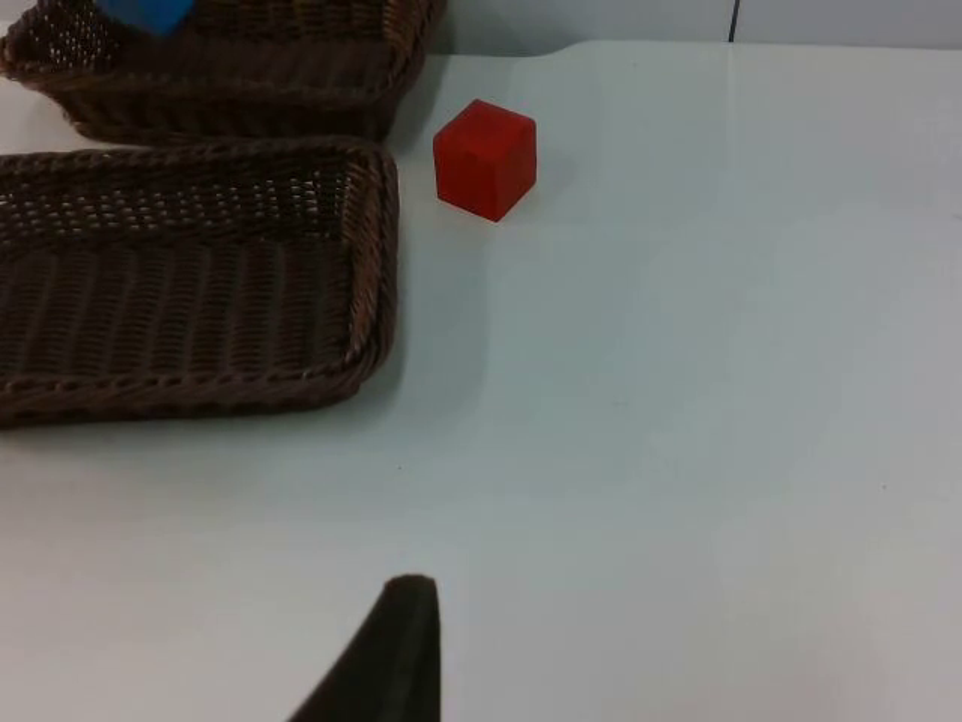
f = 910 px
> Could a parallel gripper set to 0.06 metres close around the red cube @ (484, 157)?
no
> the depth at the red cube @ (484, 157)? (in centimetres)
The red cube @ (484, 157) sits about 55.9 centimetres away.
